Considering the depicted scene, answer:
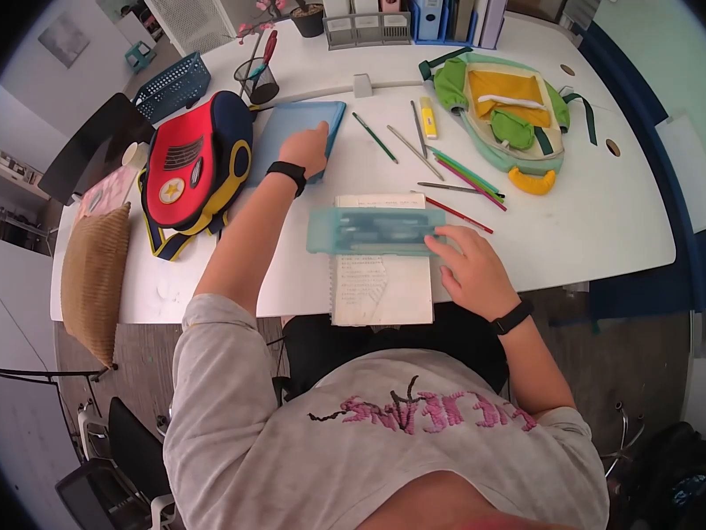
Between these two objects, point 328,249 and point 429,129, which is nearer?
point 328,249

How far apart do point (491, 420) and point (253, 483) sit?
258 millimetres

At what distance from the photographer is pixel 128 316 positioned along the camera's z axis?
0.53 metres

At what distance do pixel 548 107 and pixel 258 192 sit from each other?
0.65 metres

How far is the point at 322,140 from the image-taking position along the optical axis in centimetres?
44.5

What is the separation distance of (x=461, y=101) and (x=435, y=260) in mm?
350

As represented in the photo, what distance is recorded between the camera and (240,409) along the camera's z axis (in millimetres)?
209

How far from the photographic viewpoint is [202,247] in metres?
0.53

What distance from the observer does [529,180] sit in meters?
0.42

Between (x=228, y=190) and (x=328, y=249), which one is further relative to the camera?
(x=228, y=190)

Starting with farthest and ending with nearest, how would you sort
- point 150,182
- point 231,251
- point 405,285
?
point 150,182, point 405,285, point 231,251

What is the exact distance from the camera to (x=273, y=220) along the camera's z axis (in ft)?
1.20

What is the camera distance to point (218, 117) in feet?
1.41

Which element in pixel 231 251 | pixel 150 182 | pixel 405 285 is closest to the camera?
pixel 231 251

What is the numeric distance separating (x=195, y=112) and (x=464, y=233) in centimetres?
66.6

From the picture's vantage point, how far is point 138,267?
1.792 ft

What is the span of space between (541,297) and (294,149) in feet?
4.21

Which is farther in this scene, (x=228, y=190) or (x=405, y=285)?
(x=228, y=190)

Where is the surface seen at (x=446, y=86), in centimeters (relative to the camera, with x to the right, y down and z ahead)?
(19.1, -37.8, 45.7)

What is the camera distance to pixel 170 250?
1.668 ft

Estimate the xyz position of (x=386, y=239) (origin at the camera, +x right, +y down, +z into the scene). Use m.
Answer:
(0.049, -0.038, 0.398)

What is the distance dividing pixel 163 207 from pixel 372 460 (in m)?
0.56

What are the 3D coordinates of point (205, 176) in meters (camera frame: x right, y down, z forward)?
(-0.269, -0.161, 0.422)
